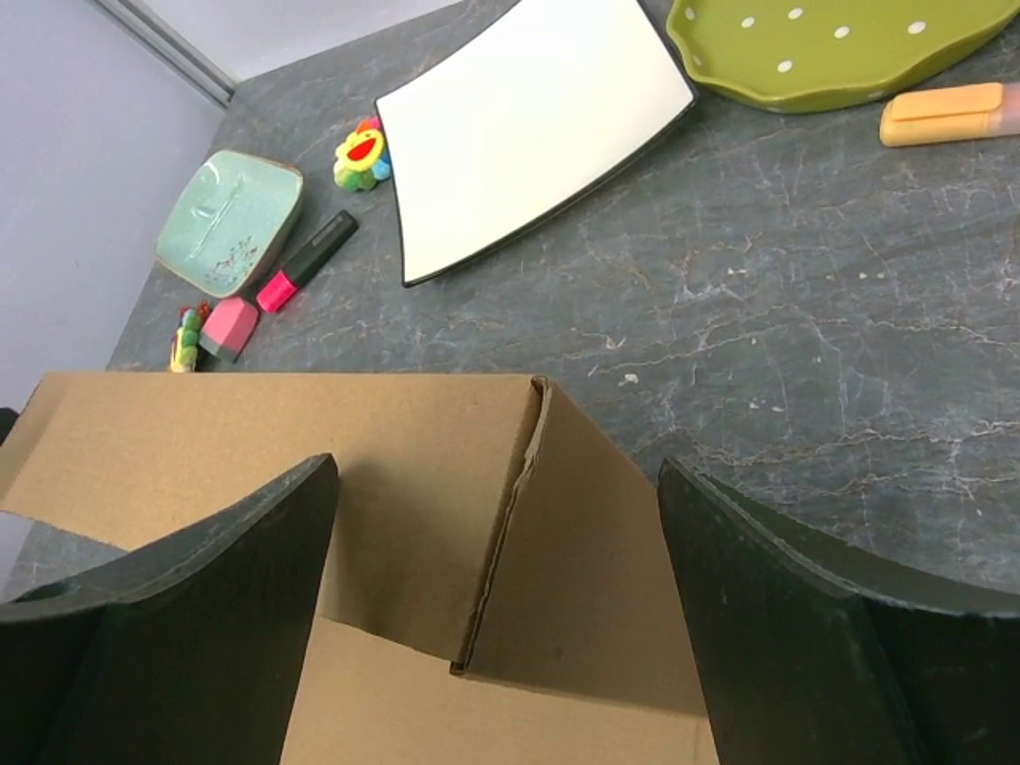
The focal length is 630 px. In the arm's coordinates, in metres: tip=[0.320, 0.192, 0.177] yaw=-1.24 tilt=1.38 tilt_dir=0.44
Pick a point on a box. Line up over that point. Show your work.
Box: at (498, 549)
Where the gripper would land: (498, 471)
Error right in the picture ≈ 0.010 m
Error up in the picture ≈ -0.023 m
Picture right, in the arm's axes = (cos(yaw), sin(yaw)) = (cos(-1.24), sin(-1.24)) = (0.325, -0.946)
Picture up, in the arm's axes = (-sin(yaw), cos(yaw)) = (0.946, 0.325)
Move = error right * picture right + error up * picture up = 0.010 * (0.325, -0.946) + (-0.023) * (0.946, 0.325) = (-0.019, -0.017) m
Goal = tip + move = (0.320, 0.192) + (-0.019, -0.017) = (0.301, 0.175) m
Length of the move = sqrt((-0.019)^2 + (-0.017)^2) = 0.025 m
Already lined up (within 0.02 m)? 0.025 >= 0.02, so no
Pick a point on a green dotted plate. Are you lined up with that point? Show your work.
Green dotted plate: at (773, 54)
Where the gripper would land: (498, 471)
Error right in the picture ≈ 0.091 m
Error up in the picture ≈ 0.269 m
Picture right, in the arm's axes = (cos(yaw), sin(yaw)) = (cos(-1.24), sin(-1.24)) = (0.325, -0.946)
Picture up, in the arm's axes = (-sin(yaw), cos(yaw)) = (0.946, 0.325)
Move = error right * picture right + error up * picture up = 0.091 * (0.325, -0.946) + 0.269 * (0.946, 0.325) = (0.284, 0.001) m
Goal = tip + move = (0.320, 0.192) + (0.284, 0.001) = (0.604, 0.193) m
Length of the move = sqrt(0.284^2 + 0.001^2) = 0.284 m
Lined up (within 0.02 m)? 0.284 >= 0.02, so no
